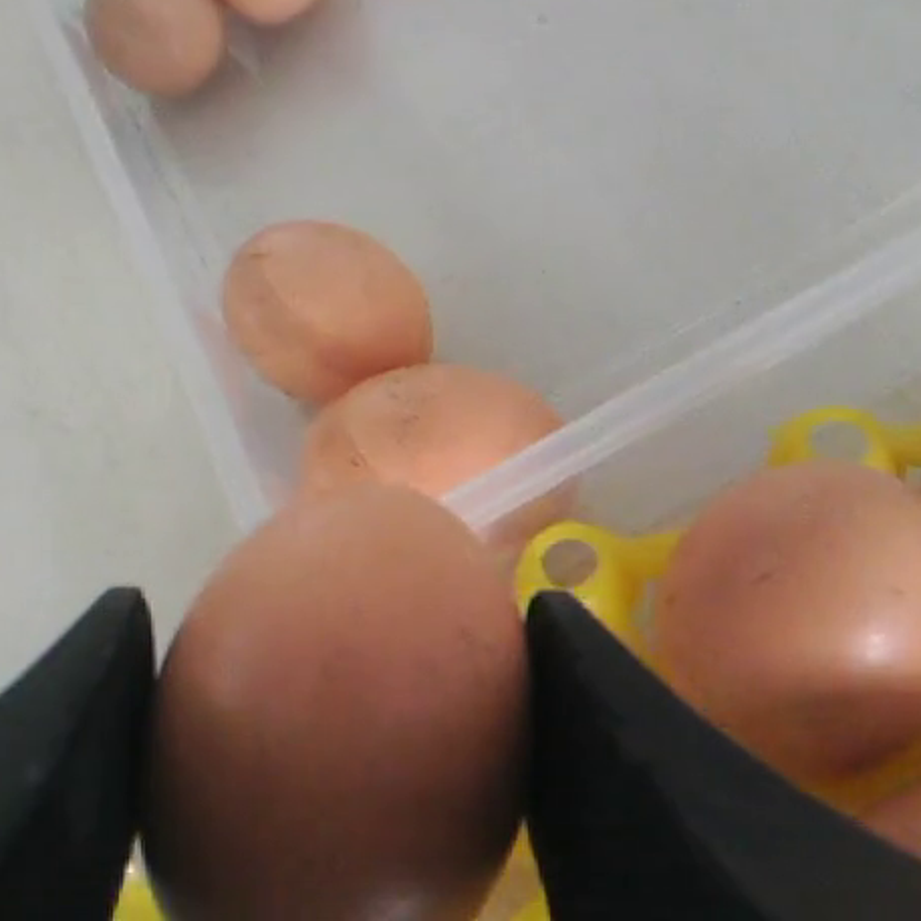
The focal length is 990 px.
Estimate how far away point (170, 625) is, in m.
0.240
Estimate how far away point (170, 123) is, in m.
0.339
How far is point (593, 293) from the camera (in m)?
0.254
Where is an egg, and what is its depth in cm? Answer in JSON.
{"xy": [337, 760], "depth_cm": 9.4}
